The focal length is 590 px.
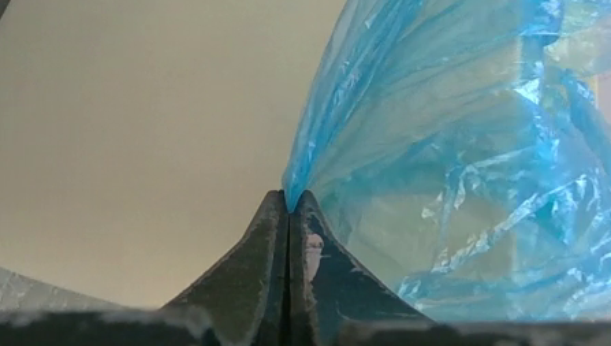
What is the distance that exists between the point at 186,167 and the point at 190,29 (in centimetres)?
5.0

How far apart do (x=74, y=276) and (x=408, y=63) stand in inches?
6.26

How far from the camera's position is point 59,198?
225 millimetres

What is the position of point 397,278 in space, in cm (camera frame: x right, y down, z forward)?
(2.3, 2.6, 15.0)

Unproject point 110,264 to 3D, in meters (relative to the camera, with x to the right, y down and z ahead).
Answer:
(-0.070, 0.033, 0.214)

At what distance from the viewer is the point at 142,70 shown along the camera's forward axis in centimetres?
21.1

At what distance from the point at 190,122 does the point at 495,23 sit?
99 mm

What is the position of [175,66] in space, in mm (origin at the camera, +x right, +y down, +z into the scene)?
(-45, -37, 202)

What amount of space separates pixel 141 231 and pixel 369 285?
129 mm

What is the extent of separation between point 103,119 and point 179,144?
4.3cm

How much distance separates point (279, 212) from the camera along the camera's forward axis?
4.86 inches

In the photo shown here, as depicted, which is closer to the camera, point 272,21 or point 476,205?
point 476,205

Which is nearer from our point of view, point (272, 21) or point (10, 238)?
point (272, 21)

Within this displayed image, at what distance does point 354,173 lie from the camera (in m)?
0.149

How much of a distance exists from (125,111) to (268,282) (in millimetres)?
142

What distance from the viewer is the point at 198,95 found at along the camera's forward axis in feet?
0.632

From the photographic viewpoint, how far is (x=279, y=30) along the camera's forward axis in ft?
0.580

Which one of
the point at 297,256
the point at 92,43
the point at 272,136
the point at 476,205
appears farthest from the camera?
the point at 92,43

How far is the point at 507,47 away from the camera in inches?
5.71

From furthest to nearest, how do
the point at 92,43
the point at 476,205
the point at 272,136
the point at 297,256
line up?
1. the point at 92,43
2. the point at 272,136
3. the point at 476,205
4. the point at 297,256

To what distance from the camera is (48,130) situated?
234mm

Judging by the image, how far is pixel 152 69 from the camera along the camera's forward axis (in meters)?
0.209

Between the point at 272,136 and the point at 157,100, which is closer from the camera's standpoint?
the point at 272,136
